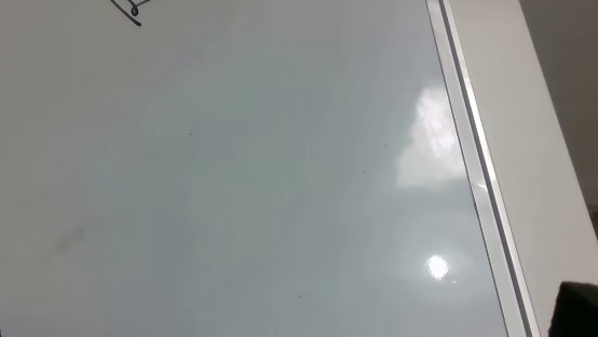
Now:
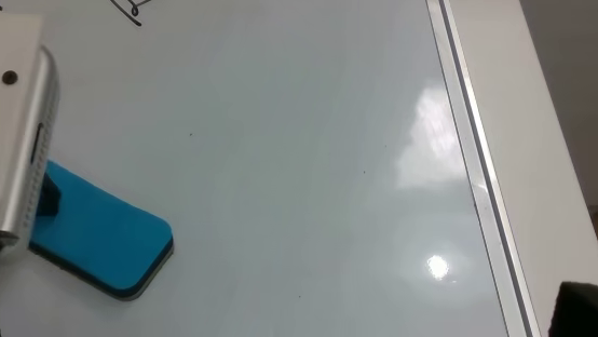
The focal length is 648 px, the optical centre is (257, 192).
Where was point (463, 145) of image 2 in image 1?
[463, 145]
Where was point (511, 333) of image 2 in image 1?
[510, 333]
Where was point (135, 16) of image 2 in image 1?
[135, 16]
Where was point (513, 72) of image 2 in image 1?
[513, 73]
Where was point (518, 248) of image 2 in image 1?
[518, 249]
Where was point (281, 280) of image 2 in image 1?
[280, 279]
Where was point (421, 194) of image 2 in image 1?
[421, 194]
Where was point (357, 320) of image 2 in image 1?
[356, 320]
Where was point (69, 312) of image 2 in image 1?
[67, 312]
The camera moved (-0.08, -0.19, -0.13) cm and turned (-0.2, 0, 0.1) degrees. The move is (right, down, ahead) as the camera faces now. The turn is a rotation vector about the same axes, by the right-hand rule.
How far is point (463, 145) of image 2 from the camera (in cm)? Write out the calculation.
Match in image 1: (463, 145)
Lens distortion: small
Corrected for the turn = (463, 145) rotated by (0.2, 0, -0.1) degrees = (463, 142)
Shift in y = 142 - 145 = -3 px, too small to triangulate
Depth ~ 47.1 cm
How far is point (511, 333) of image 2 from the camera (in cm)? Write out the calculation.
Match in image 1: (510, 333)
Lens distortion: small
Corrected for the turn = (510, 333) rotated by (0.2, 0, -0.1) degrees = (510, 330)
Shift in y = 330 - 333 = -3 px, too small to triangulate
Depth ~ 38.7 cm
